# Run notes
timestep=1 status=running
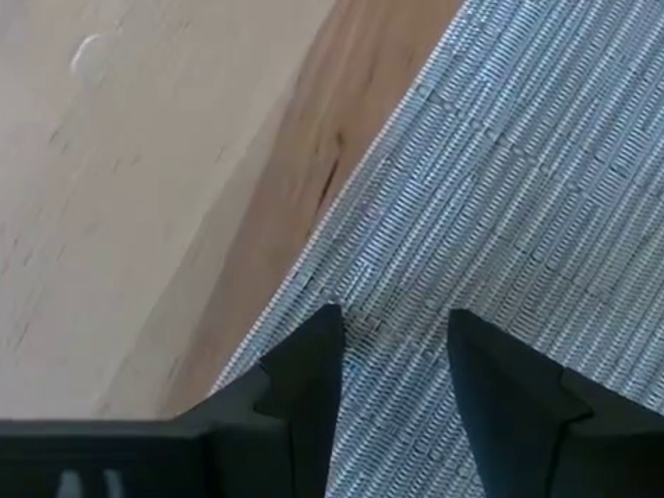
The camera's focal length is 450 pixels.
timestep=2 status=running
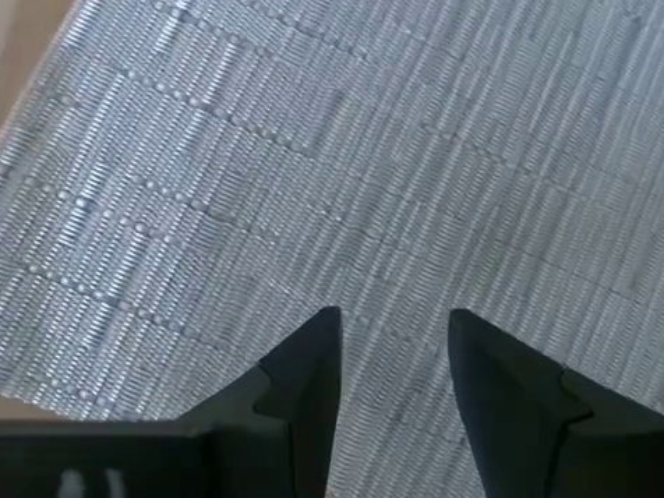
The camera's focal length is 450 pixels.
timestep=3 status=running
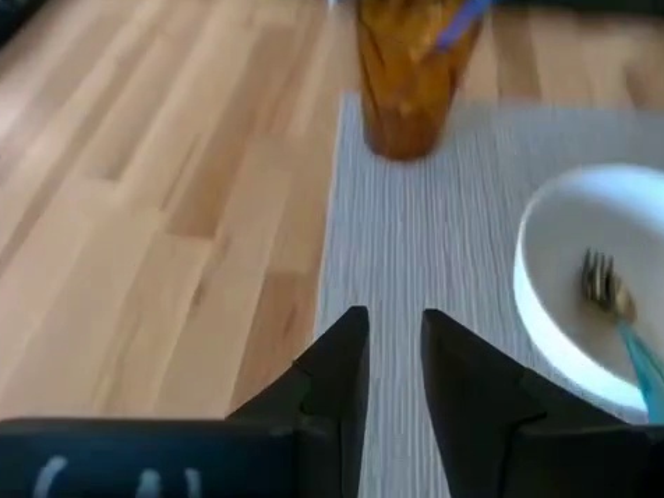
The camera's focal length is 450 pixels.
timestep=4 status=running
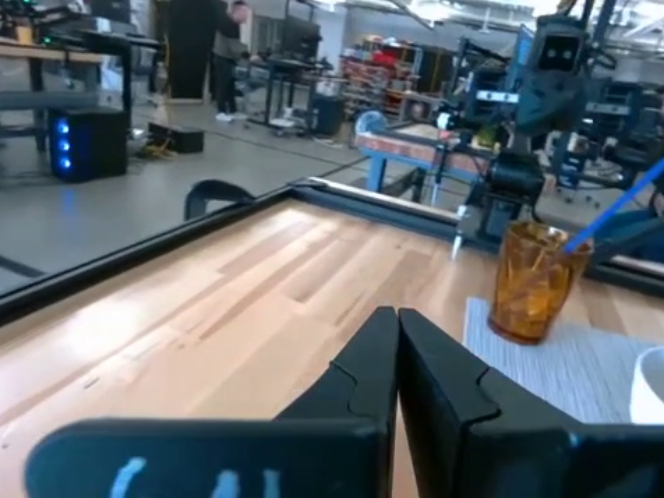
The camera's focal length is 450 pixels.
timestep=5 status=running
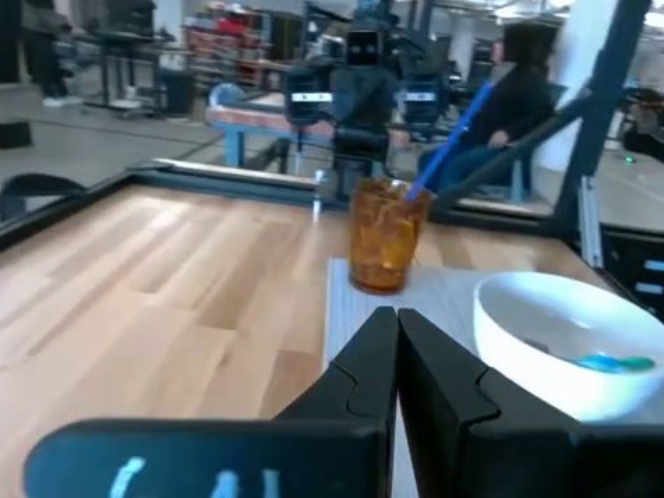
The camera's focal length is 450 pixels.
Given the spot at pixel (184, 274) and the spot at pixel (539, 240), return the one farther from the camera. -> the spot at pixel (539, 240)
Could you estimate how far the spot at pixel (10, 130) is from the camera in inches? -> approx. 177.2 inches
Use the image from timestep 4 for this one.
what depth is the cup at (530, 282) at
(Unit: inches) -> approx. 18.2 inches
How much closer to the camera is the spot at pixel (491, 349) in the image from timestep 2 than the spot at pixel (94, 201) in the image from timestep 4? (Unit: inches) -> 134.7 inches
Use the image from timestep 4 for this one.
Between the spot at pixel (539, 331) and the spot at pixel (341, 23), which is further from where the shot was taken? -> the spot at pixel (341, 23)
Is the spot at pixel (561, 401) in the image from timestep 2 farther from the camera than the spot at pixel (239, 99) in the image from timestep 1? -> nope
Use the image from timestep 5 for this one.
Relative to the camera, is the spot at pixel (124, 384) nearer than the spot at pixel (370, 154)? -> yep
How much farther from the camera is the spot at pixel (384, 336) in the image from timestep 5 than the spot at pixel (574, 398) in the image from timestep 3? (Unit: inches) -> 0.9 inches
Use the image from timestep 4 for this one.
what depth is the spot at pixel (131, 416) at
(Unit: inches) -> approx. 13.0 inches
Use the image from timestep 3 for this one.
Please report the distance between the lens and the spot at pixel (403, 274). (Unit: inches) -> approx. 13.1 inches
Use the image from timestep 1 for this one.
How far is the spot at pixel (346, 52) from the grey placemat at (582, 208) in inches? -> approx. 2.9 inches
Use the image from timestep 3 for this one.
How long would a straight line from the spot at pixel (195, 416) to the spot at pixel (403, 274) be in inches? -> approx. 6.7 inches
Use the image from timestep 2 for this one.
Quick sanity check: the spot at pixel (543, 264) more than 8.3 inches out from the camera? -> nope
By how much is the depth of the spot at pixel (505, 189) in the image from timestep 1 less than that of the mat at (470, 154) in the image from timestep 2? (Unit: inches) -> 1.2 inches
